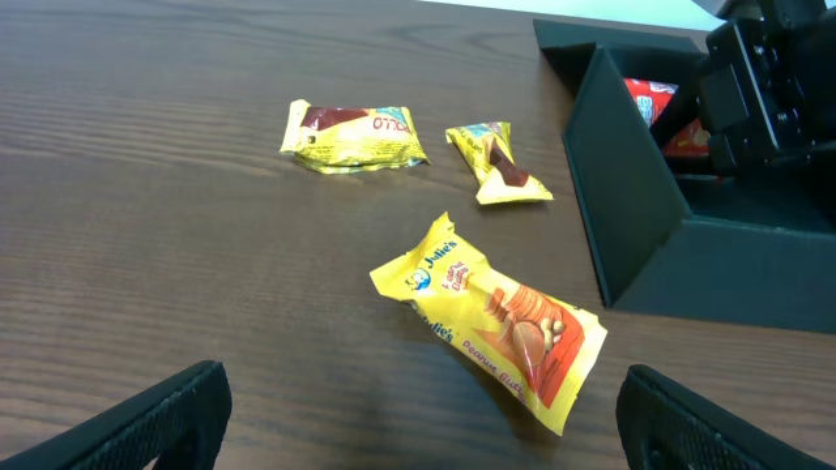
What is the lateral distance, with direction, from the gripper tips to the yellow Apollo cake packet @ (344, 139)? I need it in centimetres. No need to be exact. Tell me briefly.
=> Approximately 5 cm to the left.
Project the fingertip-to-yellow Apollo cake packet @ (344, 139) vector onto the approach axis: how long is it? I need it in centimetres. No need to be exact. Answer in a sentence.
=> The yellow Apollo cake packet @ (344, 139) is 23 cm ahead.
